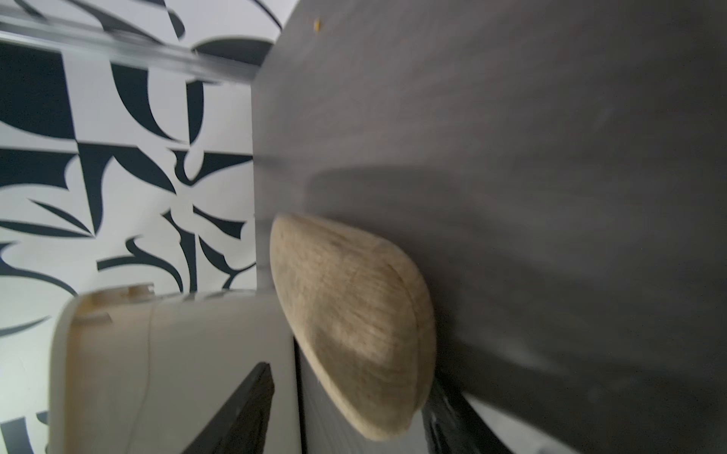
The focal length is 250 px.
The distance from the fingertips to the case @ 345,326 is 0.019 metres.
